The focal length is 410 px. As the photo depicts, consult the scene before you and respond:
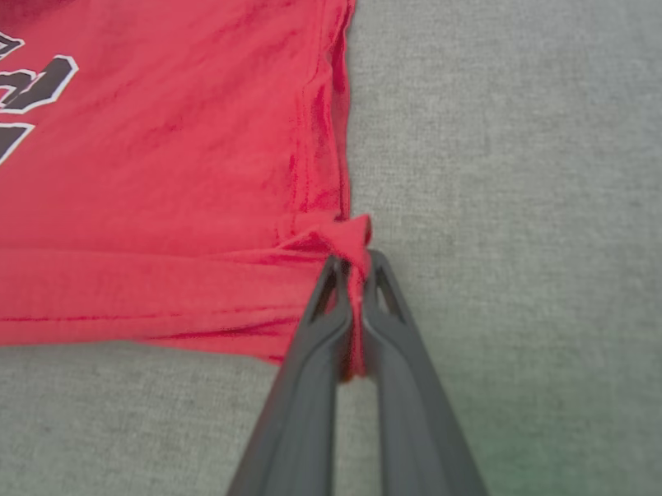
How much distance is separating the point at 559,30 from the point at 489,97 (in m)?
0.056

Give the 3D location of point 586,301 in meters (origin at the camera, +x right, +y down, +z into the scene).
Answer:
(0.075, 0.016, 0.114)

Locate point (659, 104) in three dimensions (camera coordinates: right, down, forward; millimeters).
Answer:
(124, -54, 141)

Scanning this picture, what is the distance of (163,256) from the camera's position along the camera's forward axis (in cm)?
14.5

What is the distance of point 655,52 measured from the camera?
0.506 ft

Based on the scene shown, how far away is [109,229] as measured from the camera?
15.4 cm

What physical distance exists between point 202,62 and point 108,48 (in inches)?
2.49

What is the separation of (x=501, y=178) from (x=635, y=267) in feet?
0.163

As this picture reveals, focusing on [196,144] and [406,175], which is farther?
[196,144]

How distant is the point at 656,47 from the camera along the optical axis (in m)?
0.155

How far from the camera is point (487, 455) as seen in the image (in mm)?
103

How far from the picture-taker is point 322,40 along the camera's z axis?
0.184 m

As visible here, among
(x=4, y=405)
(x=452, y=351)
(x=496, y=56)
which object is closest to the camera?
(x=452, y=351)

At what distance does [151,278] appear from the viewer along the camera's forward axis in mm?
142

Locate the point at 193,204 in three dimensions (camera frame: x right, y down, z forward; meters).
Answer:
(-0.052, -0.017, 0.155)

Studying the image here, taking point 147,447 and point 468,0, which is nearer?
point 147,447

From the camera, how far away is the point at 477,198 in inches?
5.31

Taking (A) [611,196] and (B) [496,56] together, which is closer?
(A) [611,196]

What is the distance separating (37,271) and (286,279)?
0.308 ft

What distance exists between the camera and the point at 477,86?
0.526ft

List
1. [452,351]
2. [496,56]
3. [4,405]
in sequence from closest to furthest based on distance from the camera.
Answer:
[452,351] → [4,405] → [496,56]

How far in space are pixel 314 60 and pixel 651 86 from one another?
13.9 centimetres

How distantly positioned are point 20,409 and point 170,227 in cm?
7.6
